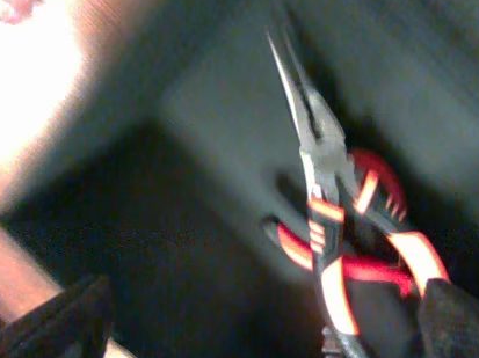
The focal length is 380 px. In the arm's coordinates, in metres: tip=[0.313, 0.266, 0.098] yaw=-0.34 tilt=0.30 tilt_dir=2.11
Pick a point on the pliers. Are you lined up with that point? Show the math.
Pliers: pixel (342, 195)
Spot straight below the gripper: (308, 193)
Offset right in the image ≈ 0.016 m
Offset up in the image ≈ 0.000 m
Image right, in the arm's axes = (cos(yaw), sin(yaw)) = (cos(-0.34), sin(-0.34)) = (0.943, -0.333)
Image up, in the arm's axes = (-sin(yaw), cos(yaw)) = (0.333, 0.943)
Move = offset right · image right + offset up · image up = 0.016 · (0.943, -0.333) + 0.000 · (0.333, 0.943) = (0.015, -0.005) m
Target = tip + move = (0.313, 0.266) + (0.015, -0.005) = (0.328, 0.261) m
Distance to move = √(0.015² + (-0.005)²) = 0.016 m
Lined up (within 0.02 m)? 0.016 < 0.02, so yes
